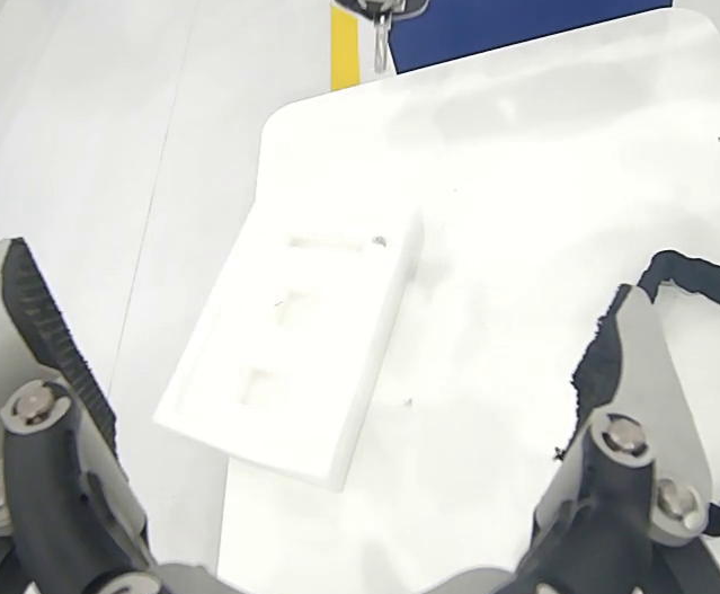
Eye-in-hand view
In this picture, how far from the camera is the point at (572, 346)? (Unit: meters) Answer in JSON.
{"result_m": 0.504}
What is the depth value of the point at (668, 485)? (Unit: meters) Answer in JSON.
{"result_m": 0.087}
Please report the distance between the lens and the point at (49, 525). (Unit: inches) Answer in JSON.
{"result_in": 2.7}
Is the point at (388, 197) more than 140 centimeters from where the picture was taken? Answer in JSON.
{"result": false}
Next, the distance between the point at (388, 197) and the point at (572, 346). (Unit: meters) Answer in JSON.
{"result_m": 0.273}
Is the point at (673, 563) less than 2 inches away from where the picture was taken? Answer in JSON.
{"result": false}
